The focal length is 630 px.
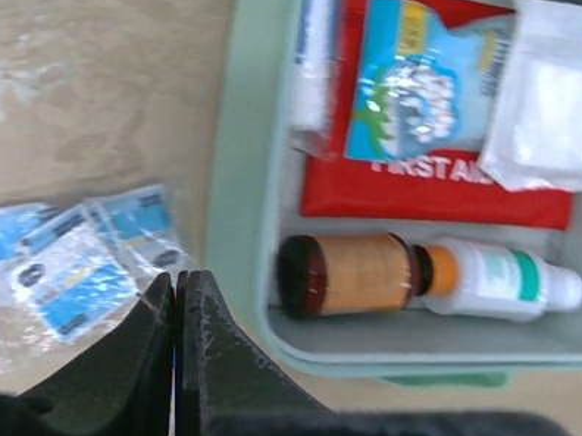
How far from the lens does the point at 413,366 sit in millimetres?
326

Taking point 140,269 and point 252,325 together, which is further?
point 140,269

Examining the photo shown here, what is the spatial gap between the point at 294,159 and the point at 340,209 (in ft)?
0.129

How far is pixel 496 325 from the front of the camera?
39.9 cm

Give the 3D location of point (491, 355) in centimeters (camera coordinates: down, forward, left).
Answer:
(7.2, 34.8, -10.3)

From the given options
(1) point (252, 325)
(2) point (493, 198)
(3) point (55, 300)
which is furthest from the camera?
(2) point (493, 198)

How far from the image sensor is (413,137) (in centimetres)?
36.4

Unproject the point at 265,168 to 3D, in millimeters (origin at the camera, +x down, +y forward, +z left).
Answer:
(-22, 281, 12)

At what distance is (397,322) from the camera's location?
0.375 meters

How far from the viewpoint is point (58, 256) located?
31.1 cm

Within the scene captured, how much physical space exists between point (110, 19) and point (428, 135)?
18.6 cm

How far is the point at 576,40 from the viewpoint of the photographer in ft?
1.248

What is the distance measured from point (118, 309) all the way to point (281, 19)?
17.1 centimetres

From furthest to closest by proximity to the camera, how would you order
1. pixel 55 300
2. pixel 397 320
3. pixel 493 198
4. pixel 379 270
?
pixel 493 198 → pixel 397 320 → pixel 379 270 → pixel 55 300

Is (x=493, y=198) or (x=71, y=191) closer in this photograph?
(x=71, y=191)

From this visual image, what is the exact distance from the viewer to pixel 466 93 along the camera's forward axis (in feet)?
1.192

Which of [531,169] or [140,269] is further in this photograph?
[531,169]

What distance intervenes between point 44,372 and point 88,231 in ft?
0.273

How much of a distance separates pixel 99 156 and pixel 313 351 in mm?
148

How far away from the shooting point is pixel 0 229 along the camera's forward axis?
306mm

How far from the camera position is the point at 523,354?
14.05 inches

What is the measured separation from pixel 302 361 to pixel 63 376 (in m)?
0.222

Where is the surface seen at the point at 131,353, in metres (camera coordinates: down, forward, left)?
(0.020, 0.094, 0.024)
